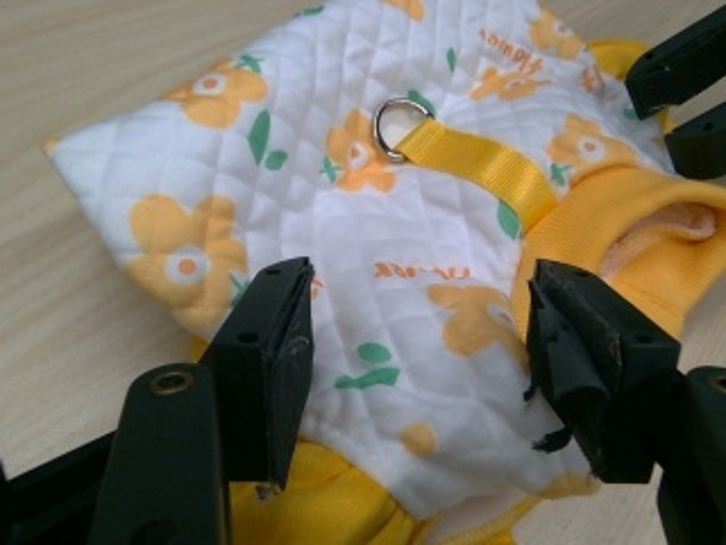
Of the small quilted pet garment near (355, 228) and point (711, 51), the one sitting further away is point (711, 51).
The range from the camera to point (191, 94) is 12.0 cm.
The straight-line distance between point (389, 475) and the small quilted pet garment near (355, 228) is 6.3 cm.
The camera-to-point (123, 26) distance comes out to 20.6 cm.
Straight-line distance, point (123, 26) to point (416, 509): 21.8 cm.
